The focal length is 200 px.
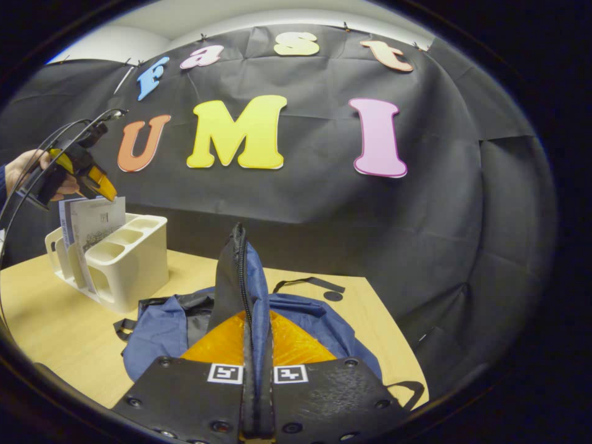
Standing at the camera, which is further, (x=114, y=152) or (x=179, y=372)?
(x=114, y=152)

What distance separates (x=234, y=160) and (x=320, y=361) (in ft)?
2.256

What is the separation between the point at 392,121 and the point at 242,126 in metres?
0.521

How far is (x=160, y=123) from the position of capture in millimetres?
652

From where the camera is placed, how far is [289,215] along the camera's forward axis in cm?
63.4

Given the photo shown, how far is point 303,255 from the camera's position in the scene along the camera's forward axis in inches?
25.76

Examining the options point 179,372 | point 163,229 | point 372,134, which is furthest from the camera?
point 372,134

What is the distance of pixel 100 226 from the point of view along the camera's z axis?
0.320 meters

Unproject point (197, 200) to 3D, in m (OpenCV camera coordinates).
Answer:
(-0.345, -0.096, 0.656)

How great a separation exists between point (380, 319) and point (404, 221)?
35.9 centimetres

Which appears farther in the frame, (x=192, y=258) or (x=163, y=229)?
(x=192, y=258)

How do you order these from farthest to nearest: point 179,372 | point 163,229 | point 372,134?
point 372,134 > point 163,229 > point 179,372

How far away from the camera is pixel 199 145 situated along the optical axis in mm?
651

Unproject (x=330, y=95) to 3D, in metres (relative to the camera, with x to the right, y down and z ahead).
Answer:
(0.152, -0.513, 0.592)

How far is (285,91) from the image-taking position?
2.001 ft

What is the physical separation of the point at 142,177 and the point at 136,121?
0.380 metres

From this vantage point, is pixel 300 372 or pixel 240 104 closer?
pixel 300 372

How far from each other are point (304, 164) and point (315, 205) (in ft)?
0.480

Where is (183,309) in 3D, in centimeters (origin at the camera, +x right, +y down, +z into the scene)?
(-21.1, 19.1, 31.2)

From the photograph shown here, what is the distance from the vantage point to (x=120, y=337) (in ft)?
0.634

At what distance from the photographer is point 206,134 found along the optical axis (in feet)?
2.121

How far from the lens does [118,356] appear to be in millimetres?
153

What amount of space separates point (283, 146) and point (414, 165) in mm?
440
